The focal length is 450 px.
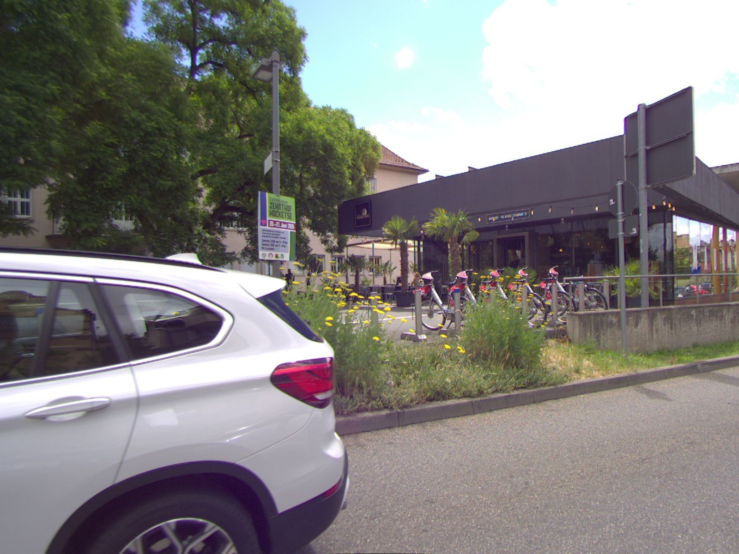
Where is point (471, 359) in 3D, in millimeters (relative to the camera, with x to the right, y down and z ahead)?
(1468, 1133, 6440)

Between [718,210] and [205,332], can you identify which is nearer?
[205,332]

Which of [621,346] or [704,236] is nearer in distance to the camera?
[621,346]

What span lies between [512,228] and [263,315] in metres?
16.3

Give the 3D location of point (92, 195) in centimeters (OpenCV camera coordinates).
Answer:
(-674, -191, 1128)

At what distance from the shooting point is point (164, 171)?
12508mm

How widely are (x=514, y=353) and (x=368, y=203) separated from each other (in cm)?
1357

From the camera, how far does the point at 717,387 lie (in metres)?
6.31

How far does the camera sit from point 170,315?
1836 millimetres

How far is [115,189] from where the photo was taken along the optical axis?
38.3 ft

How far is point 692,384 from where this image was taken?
21.2 feet

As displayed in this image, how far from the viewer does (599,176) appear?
39.4 ft

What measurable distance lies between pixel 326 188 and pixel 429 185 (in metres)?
4.57

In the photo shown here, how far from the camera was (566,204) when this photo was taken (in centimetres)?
1618

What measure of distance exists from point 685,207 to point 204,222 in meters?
17.9

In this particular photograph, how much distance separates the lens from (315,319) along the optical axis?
220 centimetres

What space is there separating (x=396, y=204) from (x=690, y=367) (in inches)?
466

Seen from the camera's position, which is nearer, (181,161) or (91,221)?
(91,221)

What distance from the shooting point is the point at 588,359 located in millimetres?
7182

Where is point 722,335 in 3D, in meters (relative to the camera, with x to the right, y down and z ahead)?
(8.32, 1.34, 10.47)

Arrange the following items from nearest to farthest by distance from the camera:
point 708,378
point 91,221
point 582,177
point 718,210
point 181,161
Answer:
1. point 708,378
2. point 91,221
3. point 582,177
4. point 181,161
5. point 718,210

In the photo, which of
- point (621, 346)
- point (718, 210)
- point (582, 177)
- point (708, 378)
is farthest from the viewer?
point (718, 210)

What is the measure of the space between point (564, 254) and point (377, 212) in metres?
14.1
